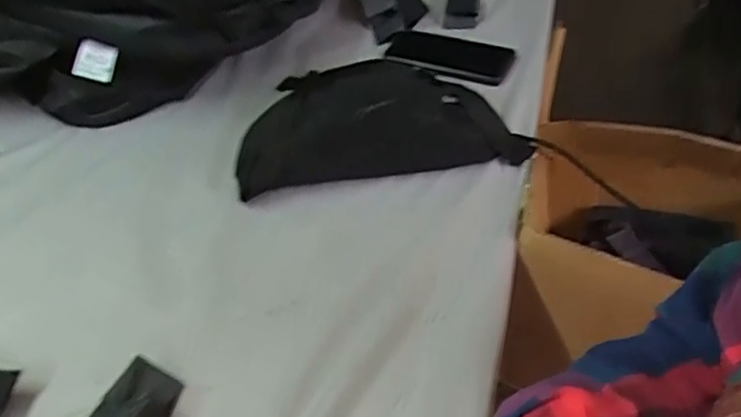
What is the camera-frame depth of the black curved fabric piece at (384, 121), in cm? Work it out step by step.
Edges: (237, 183), (531, 144)
Real size parallel to the image plane ≈ 32.6 cm
Size in the image = √((531 - 237)² + (183 - 144)²) = 297 px
Focal length ≈ 620 px
Depth = focal length · real size / size in the image = 620 · 32.6 / 297 = 68.1 cm
